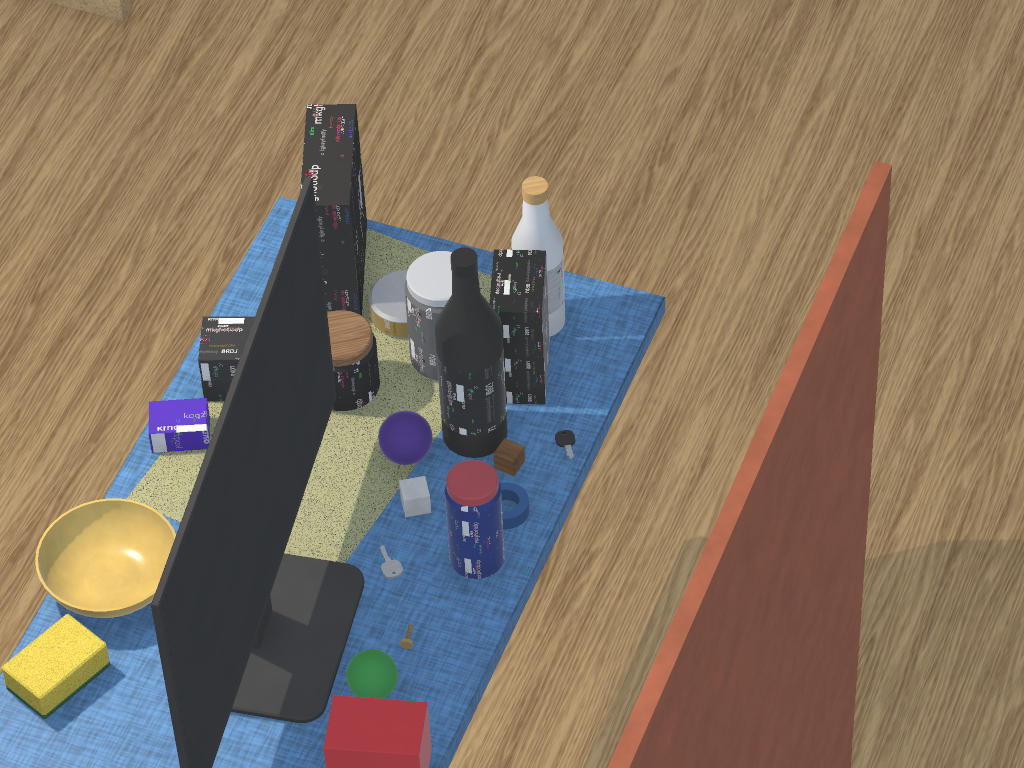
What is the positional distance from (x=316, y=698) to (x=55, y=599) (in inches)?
12.47

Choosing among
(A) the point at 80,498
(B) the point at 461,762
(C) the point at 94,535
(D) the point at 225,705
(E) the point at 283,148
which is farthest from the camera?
(E) the point at 283,148

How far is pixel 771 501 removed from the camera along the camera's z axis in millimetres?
3825

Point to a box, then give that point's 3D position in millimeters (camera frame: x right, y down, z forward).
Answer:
[377,733], at (-142, 370, 3774)

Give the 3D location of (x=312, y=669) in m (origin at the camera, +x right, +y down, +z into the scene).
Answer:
(-0.220, 0.315, 3.930)

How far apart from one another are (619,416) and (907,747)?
731 mm

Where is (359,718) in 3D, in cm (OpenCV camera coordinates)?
(-16.2, 35.5, 378.8)

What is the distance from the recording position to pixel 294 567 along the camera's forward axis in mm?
4024

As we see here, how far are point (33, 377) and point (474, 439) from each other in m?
1.553

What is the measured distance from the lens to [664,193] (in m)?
5.707

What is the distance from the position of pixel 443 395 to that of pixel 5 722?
0.619 meters

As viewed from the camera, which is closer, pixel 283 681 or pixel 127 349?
pixel 283 681

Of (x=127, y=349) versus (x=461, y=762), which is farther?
(x=127, y=349)

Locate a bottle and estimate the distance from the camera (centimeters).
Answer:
[470,364], 400.8 centimeters

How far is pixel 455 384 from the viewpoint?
4040mm

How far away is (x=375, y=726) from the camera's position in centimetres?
378.0

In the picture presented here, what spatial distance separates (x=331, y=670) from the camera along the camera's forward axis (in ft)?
12.888

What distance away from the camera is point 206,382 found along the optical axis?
4175 millimetres

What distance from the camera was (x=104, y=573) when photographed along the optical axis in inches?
158.85
